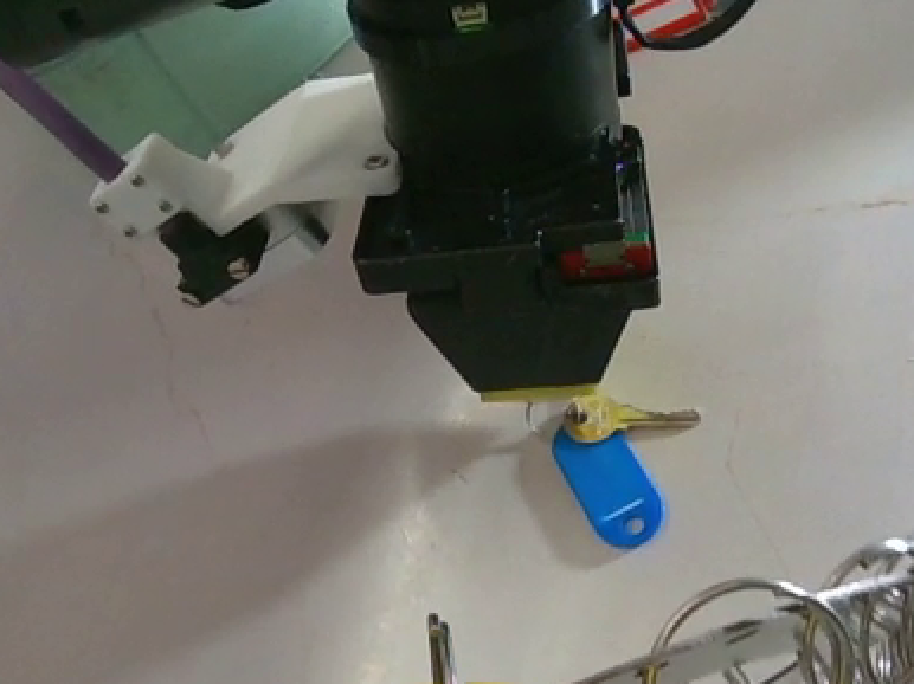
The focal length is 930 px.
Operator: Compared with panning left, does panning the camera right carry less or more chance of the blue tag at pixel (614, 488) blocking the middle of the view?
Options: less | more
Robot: more
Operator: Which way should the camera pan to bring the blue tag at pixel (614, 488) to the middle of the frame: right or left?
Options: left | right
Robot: right
